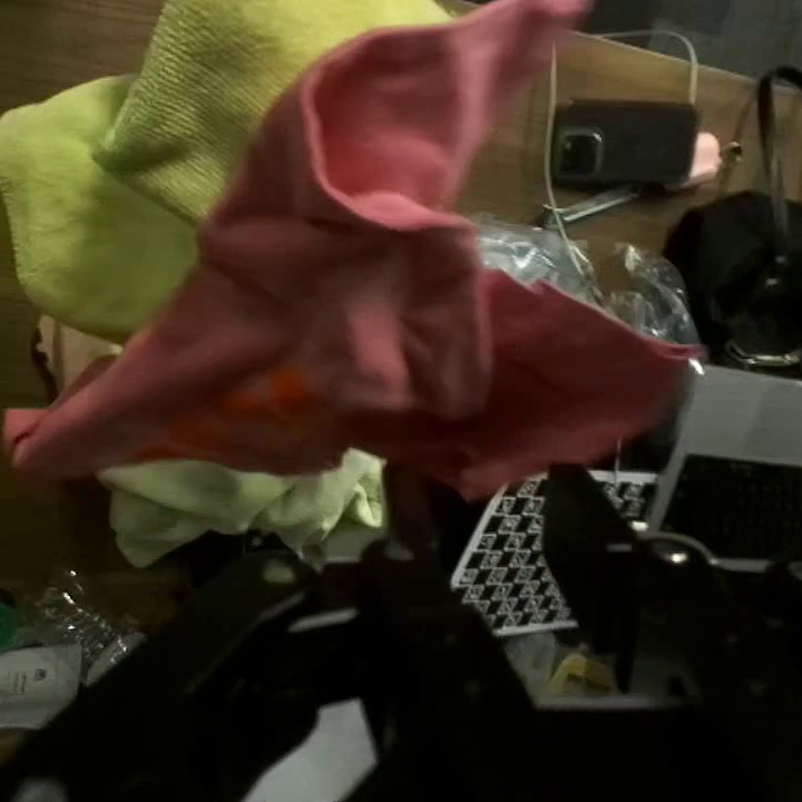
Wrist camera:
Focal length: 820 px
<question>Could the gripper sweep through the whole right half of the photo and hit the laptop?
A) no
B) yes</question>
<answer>B)</answer>
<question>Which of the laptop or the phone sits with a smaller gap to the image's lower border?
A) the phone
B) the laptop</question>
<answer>B)</answer>
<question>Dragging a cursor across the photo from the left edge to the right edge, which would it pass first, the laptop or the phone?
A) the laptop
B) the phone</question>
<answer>B)</answer>
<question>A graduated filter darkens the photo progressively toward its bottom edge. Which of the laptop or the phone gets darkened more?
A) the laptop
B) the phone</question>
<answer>A)</answer>
